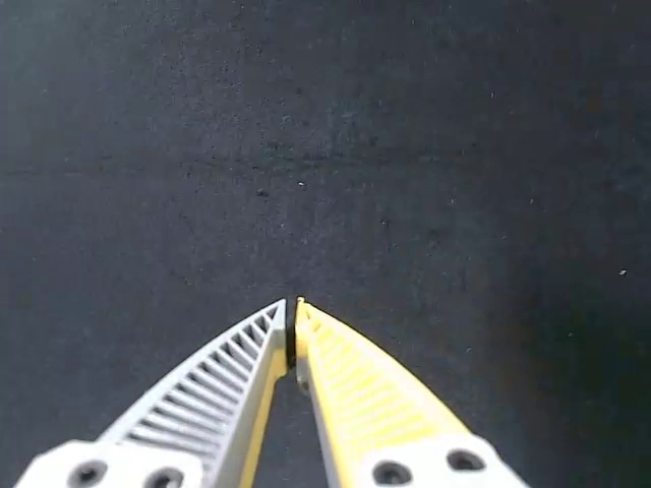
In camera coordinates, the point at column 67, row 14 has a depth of 39 cm.
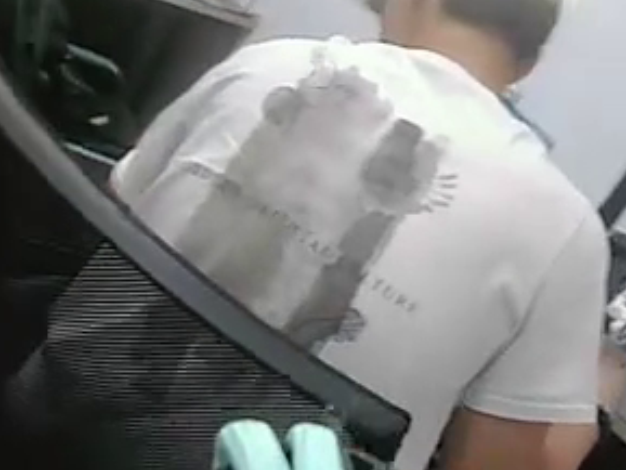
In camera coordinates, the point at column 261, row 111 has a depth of 81 cm.
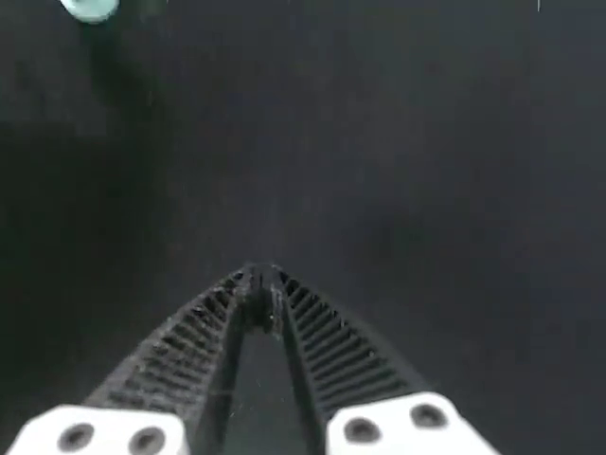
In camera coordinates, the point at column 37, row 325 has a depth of 21 cm.
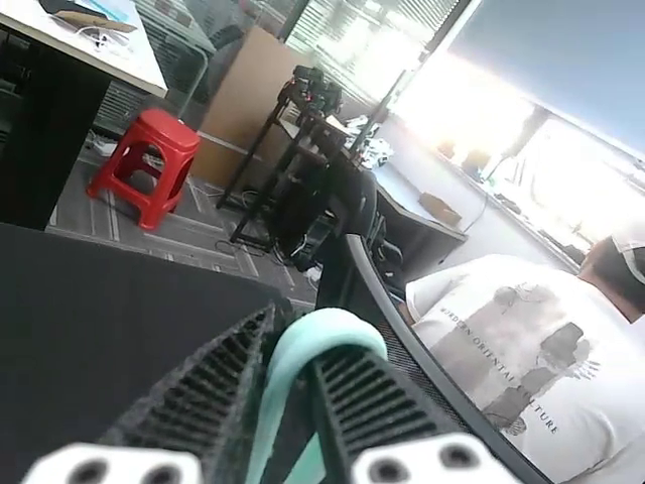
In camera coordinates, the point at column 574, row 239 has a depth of 208 cm.
